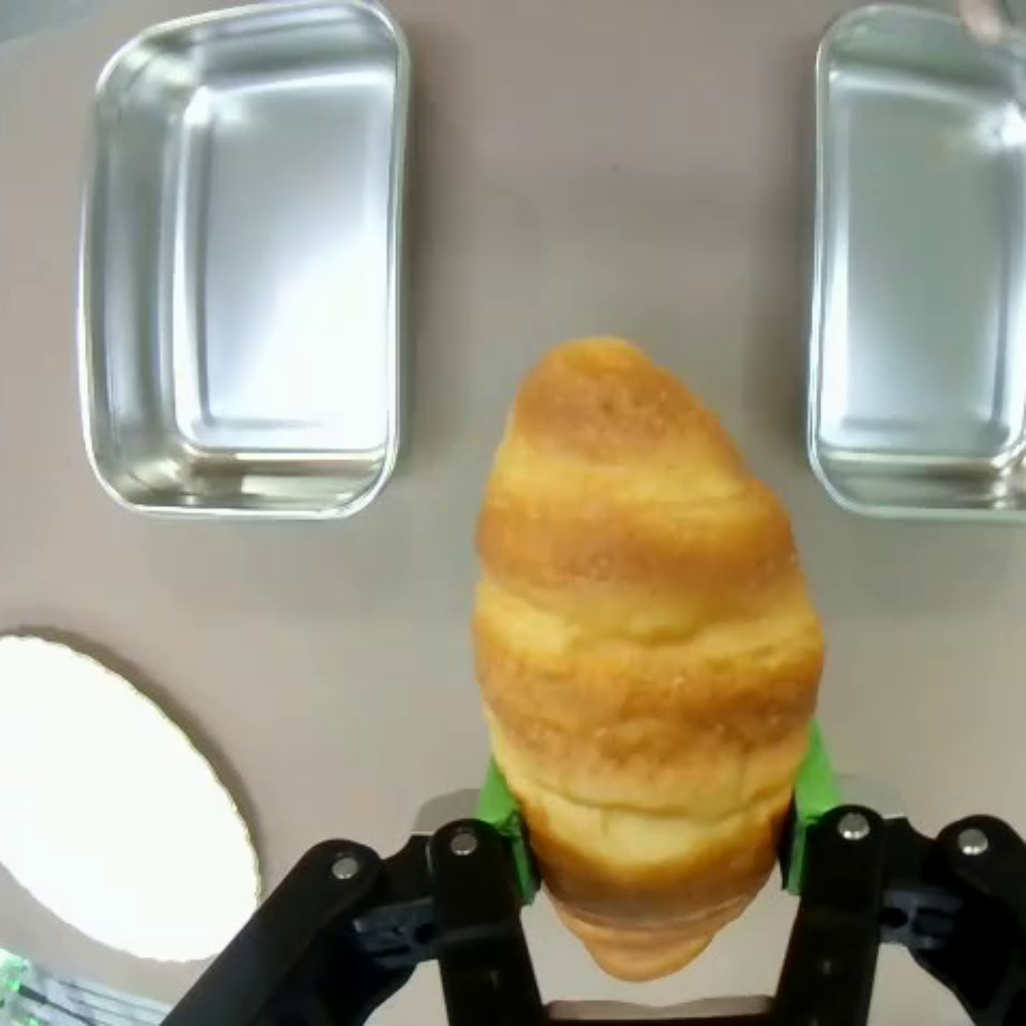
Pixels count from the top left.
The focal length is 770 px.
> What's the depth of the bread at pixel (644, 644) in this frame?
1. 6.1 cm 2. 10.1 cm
2
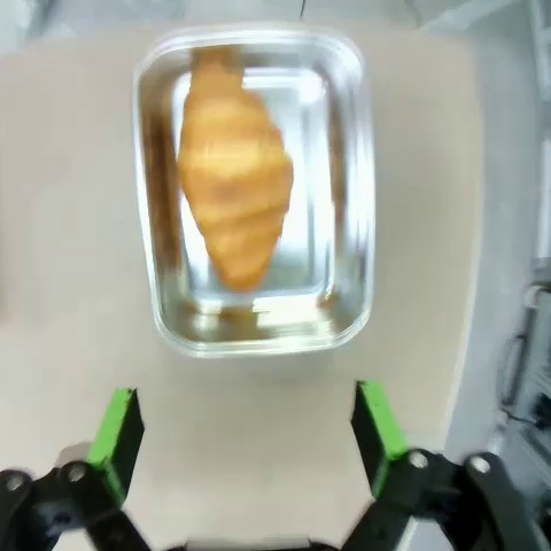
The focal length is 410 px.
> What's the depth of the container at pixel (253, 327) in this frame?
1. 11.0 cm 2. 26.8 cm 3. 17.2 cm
2
